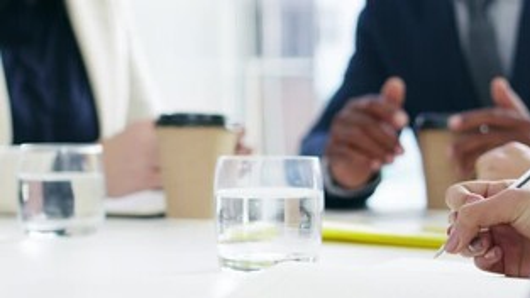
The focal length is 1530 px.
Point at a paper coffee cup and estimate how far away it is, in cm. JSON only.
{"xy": [192, 161], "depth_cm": 153.9}
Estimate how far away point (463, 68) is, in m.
2.105
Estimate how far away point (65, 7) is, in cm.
199.6
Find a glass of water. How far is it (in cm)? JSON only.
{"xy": [268, 210], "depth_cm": 116.6}
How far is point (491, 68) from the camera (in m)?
2.097
